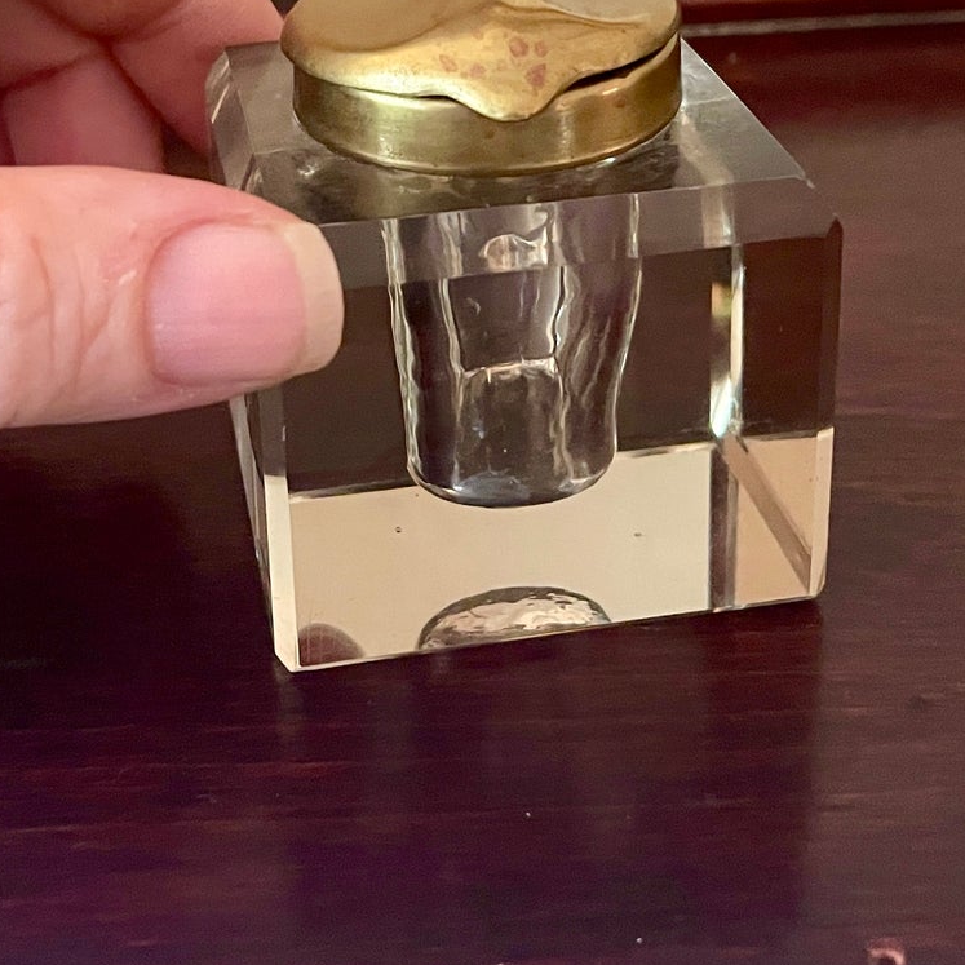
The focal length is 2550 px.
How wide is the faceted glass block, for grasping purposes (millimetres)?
~51 millimeters.
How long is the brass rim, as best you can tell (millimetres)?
~30 millimeters.
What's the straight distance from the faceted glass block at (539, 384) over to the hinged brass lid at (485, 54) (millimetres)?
~34 millimeters.
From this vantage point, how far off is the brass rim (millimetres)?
~205 millimeters.
